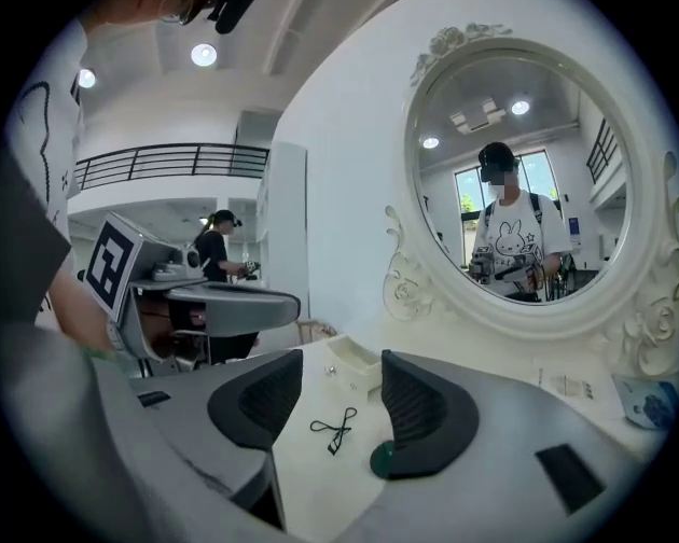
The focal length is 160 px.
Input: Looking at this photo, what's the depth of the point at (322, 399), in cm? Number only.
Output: 27.2
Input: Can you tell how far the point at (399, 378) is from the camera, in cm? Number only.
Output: 7.9
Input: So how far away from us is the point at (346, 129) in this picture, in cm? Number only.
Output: 60.0
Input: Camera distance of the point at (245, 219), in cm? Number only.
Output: 345.5
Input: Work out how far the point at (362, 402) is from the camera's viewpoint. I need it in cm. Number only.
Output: 25.1
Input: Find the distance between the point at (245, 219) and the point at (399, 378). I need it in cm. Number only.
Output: 427.4
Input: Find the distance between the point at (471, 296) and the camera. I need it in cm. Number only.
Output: 24.5
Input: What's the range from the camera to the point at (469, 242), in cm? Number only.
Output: 27.2
